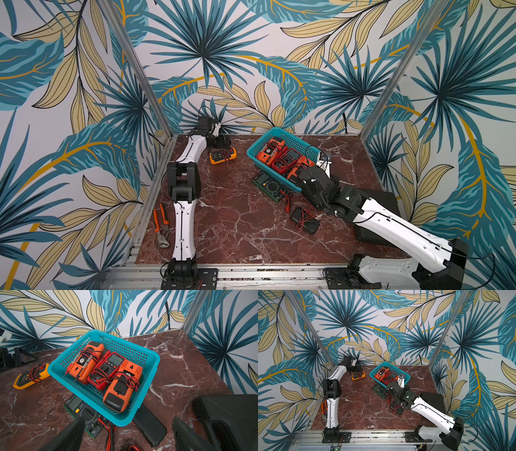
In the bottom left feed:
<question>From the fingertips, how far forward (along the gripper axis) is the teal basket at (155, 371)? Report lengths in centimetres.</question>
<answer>approximately 20.7cm</answer>
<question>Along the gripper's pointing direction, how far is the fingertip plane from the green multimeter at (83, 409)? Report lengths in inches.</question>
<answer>approximately 6.5in</answer>
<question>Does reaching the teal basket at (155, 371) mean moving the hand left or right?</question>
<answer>right</answer>
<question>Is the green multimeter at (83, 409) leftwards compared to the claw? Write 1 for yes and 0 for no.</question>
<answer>1</answer>
